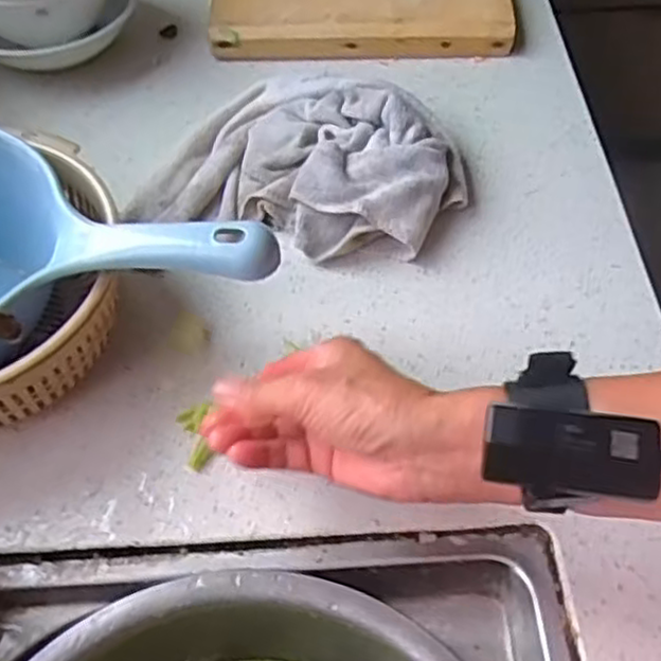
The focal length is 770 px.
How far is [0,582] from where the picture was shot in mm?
452

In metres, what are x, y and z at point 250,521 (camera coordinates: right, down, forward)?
(-0.047, 0.113, 0.457)

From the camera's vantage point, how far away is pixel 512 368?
0.514m

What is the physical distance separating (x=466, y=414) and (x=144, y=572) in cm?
22.4

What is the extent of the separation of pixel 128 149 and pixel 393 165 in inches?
8.93

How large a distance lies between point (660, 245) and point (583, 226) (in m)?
1.182

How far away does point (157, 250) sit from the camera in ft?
1.414

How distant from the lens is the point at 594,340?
52.4 cm

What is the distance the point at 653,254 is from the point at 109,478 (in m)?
1.455

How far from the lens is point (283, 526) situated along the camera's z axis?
1.493ft

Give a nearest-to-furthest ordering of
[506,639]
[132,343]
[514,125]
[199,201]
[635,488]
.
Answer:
[635,488] < [506,639] < [132,343] < [199,201] < [514,125]

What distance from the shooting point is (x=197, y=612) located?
0.448 meters

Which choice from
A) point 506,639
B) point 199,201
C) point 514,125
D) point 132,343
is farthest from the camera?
point 514,125

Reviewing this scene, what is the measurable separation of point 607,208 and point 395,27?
253mm

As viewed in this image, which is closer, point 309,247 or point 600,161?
point 309,247

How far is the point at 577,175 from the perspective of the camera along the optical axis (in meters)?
0.607

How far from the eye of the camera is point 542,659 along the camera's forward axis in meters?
0.419

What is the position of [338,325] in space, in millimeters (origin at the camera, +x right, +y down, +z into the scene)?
(6, -3, 534)

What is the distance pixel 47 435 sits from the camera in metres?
0.491

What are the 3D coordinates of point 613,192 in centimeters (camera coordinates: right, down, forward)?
(22.4, -10.9, 59.6)

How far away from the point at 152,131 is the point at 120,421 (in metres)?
0.268

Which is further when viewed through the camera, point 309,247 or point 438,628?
point 309,247

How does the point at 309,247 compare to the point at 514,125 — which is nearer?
the point at 309,247
